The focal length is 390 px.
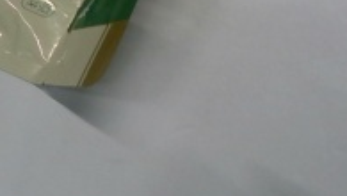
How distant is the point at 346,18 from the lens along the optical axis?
165mm

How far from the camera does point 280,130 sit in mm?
144

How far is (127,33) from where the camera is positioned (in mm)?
172

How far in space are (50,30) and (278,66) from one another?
0.100 meters

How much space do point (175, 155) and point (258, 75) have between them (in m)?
0.046

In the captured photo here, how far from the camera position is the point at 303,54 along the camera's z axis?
15.8cm

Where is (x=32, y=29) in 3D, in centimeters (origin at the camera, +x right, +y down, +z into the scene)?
(-6.5, -3.1, 17.2)

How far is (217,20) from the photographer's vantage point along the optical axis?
0.559 ft

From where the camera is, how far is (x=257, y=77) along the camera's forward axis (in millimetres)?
155

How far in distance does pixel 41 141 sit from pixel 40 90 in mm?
24

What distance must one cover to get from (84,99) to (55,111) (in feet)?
0.042

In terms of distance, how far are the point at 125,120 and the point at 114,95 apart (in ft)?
0.041

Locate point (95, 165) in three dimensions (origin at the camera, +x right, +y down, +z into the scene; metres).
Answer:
(-0.029, 0.025, 0.143)

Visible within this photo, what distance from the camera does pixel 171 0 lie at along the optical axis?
17.9cm

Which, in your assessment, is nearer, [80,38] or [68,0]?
[80,38]

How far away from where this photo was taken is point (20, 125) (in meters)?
0.154

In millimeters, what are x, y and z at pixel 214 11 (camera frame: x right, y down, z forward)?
(18, -38, 173)

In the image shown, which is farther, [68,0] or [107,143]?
[68,0]

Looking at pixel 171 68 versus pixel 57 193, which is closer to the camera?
pixel 57 193

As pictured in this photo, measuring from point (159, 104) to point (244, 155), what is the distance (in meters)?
0.038

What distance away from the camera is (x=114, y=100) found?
0.156 metres
